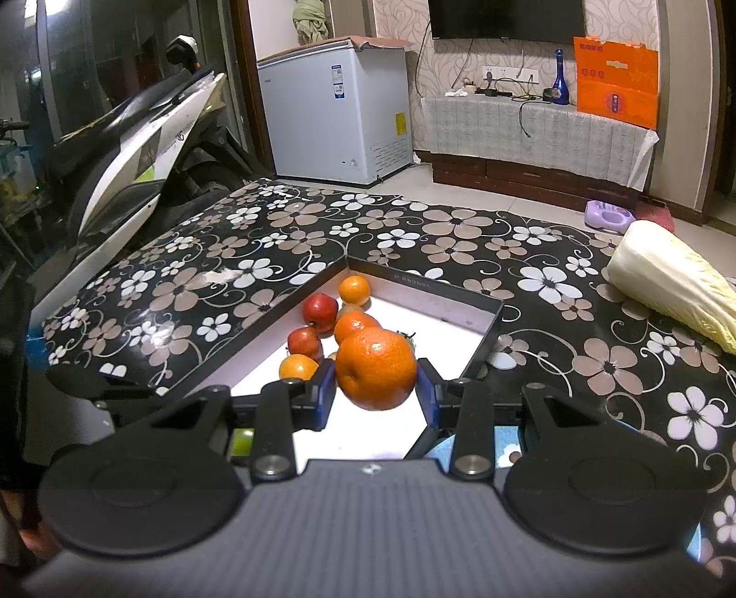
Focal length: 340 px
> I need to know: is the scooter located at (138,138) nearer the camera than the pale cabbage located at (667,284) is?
no
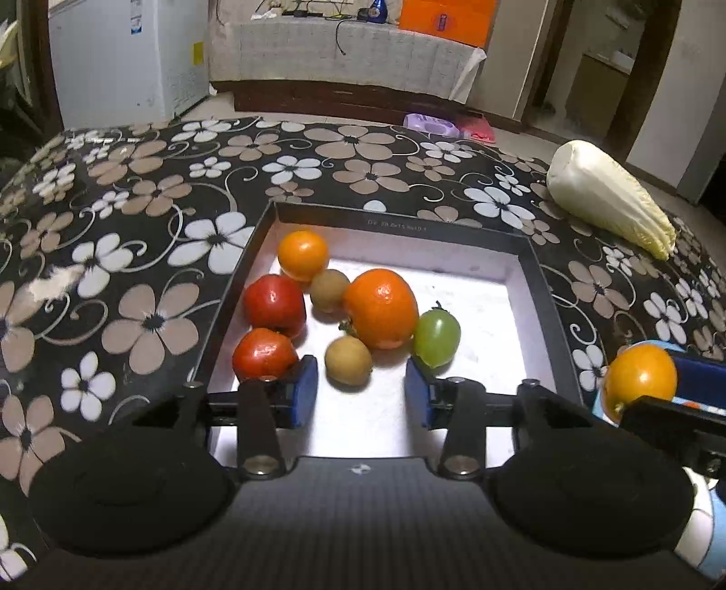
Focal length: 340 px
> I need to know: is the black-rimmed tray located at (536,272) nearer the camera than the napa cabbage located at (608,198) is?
yes
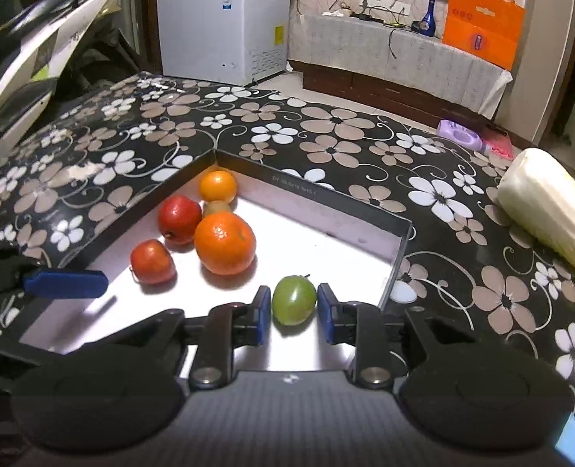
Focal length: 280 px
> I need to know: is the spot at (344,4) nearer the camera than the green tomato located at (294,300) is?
no
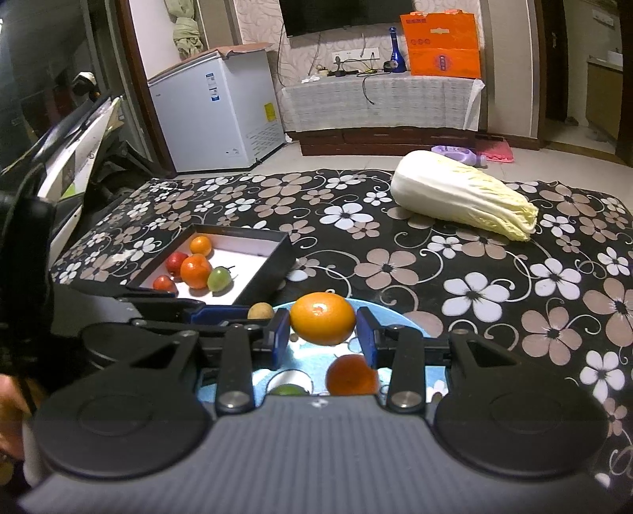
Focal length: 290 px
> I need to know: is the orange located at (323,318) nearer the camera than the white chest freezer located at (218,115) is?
yes
